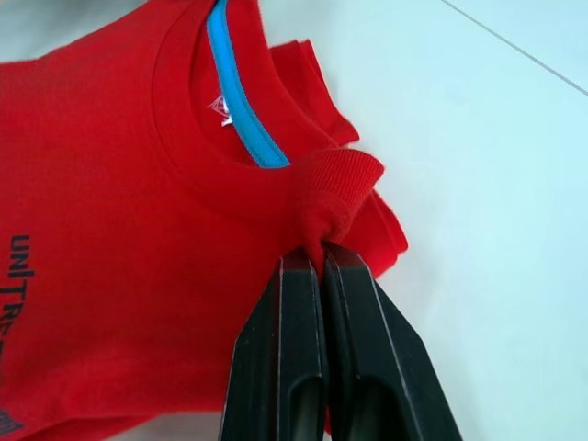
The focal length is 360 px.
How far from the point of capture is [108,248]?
0.141m

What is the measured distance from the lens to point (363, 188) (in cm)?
9.6

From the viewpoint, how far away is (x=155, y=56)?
0.570 feet

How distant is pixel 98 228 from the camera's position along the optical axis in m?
0.144

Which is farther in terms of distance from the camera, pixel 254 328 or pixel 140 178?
pixel 140 178

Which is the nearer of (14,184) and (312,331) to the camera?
(312,331)

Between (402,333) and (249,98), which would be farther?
(249,98)

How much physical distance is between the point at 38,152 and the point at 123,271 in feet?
0.240

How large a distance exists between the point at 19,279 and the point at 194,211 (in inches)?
2.87

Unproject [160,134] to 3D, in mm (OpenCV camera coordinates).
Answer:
(-59, -37, 158)

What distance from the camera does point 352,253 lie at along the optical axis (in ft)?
0.263

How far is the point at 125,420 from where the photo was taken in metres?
0.115

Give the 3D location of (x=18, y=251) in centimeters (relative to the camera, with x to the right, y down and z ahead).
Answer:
(-11.1, 1.3, 14.3)

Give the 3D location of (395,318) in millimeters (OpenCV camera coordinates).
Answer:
(18, 18, 65)

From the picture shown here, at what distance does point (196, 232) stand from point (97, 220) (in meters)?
0.044

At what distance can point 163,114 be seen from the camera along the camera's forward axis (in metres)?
0.161

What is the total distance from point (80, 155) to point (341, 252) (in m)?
0.134

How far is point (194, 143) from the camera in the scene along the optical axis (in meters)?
0.150

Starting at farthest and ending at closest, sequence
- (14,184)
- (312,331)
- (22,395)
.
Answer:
(14,184) → (22,395) → (312,331)

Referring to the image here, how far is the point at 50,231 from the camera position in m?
0.145

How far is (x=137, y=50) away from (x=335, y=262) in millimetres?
163

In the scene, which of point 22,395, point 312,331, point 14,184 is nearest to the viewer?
point 312,331

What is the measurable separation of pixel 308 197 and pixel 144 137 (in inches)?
3.96
